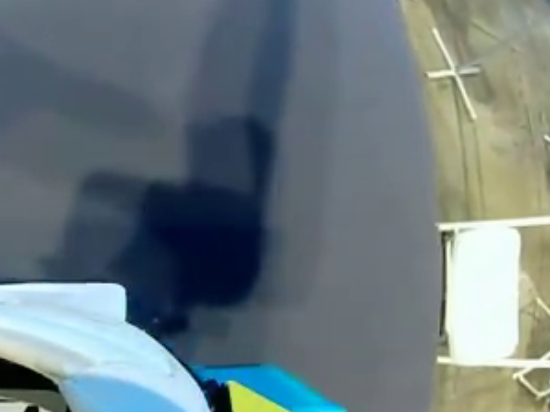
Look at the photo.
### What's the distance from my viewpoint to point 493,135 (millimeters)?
1726 mm.

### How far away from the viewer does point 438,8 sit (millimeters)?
I'd say 1764 mm.

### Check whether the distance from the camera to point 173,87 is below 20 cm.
Nope

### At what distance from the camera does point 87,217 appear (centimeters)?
I'd estimate 33.8 cm.

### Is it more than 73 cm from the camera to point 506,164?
Yep

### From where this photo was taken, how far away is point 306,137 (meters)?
Roughly 0.434 m.

